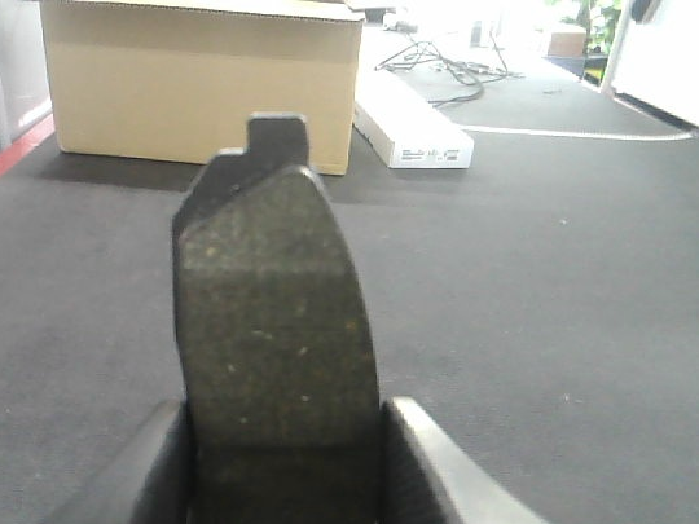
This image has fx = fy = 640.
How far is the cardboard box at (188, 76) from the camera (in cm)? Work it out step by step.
Physical size ≈ 44.8 cm
Edges: (47, 65), (354, 90)
Size in the image = sqrt((354 - 47)^2 + (90 - 65)^2) = 308 px
Distance from the camera = focal length * physical size / size in the image = 640 * 44.8 / 308 = 93.1 cm
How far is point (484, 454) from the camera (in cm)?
47.5
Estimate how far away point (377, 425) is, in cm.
11.6
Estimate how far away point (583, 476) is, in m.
0.462
